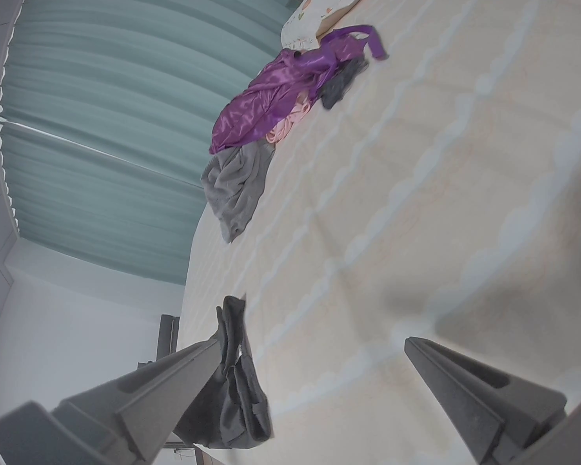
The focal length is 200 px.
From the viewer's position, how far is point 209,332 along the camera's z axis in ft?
1.54

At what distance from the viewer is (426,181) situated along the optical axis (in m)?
0.12

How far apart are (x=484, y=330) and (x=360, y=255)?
0.329ft

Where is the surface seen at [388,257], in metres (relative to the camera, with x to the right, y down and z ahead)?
(0.069, 0.017, 0.131)

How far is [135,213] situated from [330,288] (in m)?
2.22

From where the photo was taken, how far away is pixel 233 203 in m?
0.40

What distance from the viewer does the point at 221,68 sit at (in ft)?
3.68

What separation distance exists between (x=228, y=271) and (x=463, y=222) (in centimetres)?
44.2

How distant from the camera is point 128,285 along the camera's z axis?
218.2 centimetres

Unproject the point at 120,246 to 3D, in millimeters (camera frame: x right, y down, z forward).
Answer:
(-1927, 131, 1931)

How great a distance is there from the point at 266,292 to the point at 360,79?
31.4cm

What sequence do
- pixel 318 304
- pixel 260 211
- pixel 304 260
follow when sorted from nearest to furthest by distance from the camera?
pixel 318 304, pixel 304 260, pixel 260 211

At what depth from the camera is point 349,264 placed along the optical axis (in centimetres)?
16.1

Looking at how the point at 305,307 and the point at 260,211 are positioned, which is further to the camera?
the point at 260,211

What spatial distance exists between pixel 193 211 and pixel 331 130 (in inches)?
73.80

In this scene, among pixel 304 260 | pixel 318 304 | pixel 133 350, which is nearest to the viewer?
pixel 318 304

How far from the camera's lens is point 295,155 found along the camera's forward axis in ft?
1.05

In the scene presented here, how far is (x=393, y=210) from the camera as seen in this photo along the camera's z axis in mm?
139

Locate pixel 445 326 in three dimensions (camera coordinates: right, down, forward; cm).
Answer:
(8.4, 5.0, 8.5)

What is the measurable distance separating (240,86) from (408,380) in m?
1.63

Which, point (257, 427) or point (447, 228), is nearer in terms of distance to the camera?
point (447, 228)

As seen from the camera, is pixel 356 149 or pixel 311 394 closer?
pixel 311 394

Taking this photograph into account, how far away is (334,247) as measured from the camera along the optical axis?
0.594ft
